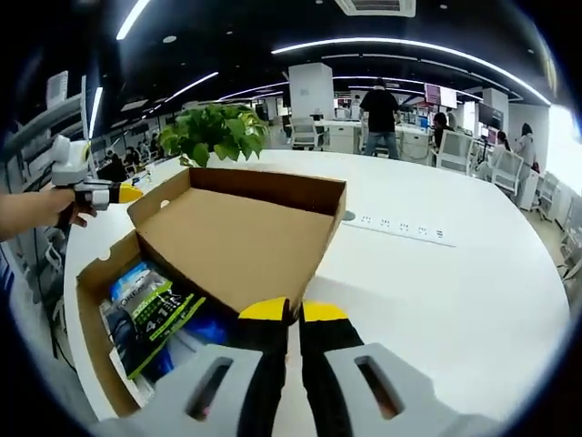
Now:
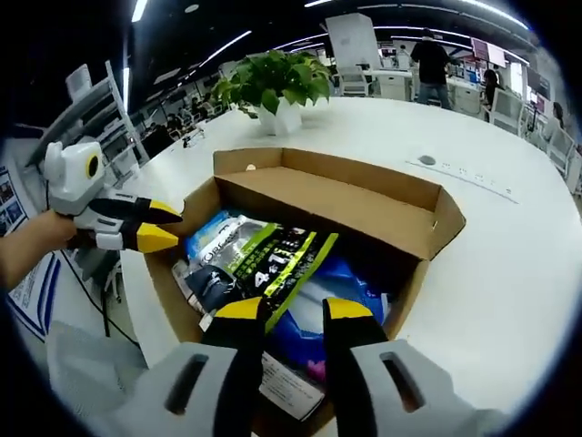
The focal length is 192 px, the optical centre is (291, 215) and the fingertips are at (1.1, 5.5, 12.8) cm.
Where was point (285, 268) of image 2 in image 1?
[166, 320]
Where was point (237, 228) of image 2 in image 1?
[148, 280]
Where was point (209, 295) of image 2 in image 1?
[118, 333]
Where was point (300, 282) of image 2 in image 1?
[171, 334]
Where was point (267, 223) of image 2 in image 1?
[166, 280]
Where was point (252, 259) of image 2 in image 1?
[148, 309]
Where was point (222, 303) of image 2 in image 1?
[124, 341]
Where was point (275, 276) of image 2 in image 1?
[159, 326]
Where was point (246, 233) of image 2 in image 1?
[152, 286]
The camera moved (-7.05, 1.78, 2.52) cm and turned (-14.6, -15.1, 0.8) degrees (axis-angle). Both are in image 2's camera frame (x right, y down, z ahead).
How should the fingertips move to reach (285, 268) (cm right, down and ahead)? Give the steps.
Same point in image 1: (166, 320)
Lens distortion: too large to triangulate
Depth by eye ≈ 15.4 cm
Right of the camera ≈ -0.5 cm
Down from the camera ≈ 4.4 cm
Offset = (right, down, depth) - fingertips = (-0.5, 4.4, 15.4) - (1.1, 5.5, 12.8) = (-1.6, -1.1, 2.6) cm
Would the fingertips close on that exact spot? no
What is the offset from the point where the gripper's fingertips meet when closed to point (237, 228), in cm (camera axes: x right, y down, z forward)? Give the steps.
Same point in image 1: (148, 280)
Lens distortion: too large to triangulate
Depth by eye ≈ 23.9 cm
Right of the camera ≈ -6.9 cm
Down from the camera ≈ 1.7 cm
Offset = (right, down, depth) - fingertips = (-6.9, 1.7, 23.9) - (1.1, 5.5, 12.8) = (-8.0, -3.8, 11.1) cm
Would the fingertips close on that exact spot? no
